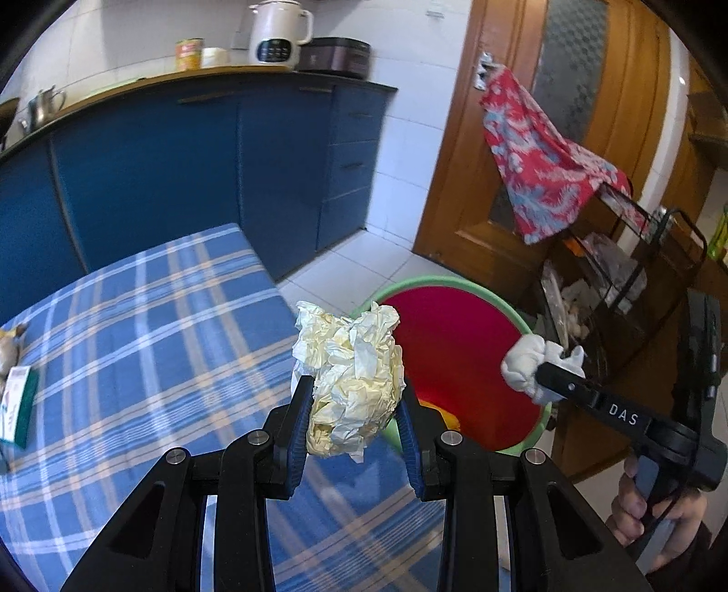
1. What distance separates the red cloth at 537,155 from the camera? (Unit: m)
0.672 meters.
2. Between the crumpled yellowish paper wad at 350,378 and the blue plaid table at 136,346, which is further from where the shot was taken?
The blue plaid table.
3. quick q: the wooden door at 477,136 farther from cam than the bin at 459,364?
Yes.
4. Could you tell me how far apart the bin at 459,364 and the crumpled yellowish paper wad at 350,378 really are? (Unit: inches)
14.2 inches.
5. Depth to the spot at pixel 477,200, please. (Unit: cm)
106.1 centimeters.
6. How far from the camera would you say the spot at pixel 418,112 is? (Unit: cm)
98.5 centimeters.
